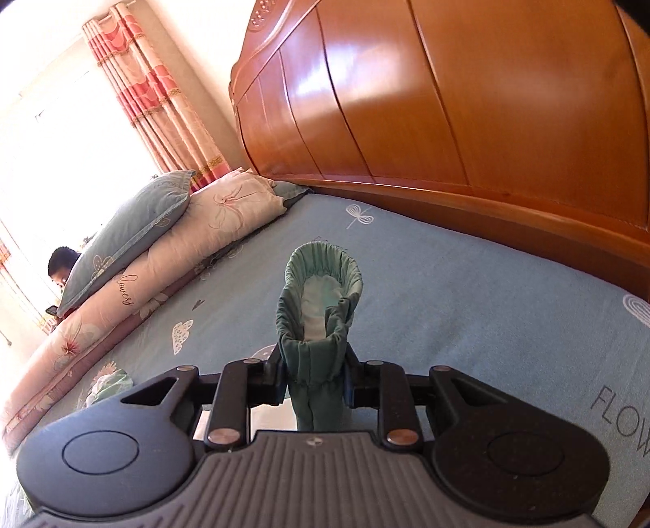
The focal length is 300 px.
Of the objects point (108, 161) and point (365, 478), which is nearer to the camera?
point (365, 478)

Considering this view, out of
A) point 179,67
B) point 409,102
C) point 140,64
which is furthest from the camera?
point 179,67

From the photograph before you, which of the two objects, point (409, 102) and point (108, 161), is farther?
point (108, 161)

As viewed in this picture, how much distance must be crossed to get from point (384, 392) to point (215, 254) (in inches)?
35.99

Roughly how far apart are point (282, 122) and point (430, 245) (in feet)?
2.121

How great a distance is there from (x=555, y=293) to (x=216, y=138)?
2.400 meters

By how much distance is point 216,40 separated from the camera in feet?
3.720

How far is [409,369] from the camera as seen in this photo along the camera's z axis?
28.7 centimetres

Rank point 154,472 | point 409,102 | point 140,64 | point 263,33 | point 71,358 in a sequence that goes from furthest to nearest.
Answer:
point 140,64, point 71,358, point 263,33, point 409,102, point 154,472

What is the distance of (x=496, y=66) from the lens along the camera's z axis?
0.671ft

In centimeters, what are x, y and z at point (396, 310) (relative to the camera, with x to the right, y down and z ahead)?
(10.1, 3.8, 36.2)

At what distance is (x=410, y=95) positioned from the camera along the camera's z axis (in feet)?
1.129

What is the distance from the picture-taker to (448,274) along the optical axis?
0.358 m

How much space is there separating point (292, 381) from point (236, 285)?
1.998 ft

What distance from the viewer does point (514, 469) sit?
4.1cm

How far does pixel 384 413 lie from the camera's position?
0.067 meters

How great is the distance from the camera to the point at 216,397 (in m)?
0.074

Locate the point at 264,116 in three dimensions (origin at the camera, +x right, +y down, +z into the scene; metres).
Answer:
(-0.176, -0.580, 0.959)

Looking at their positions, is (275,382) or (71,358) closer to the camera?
(275,382)

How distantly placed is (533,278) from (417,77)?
0.287 metres

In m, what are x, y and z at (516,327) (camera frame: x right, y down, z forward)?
(0.201, 0.048, 0.250)

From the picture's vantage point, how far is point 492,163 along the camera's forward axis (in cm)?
29.4

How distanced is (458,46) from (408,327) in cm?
32.7
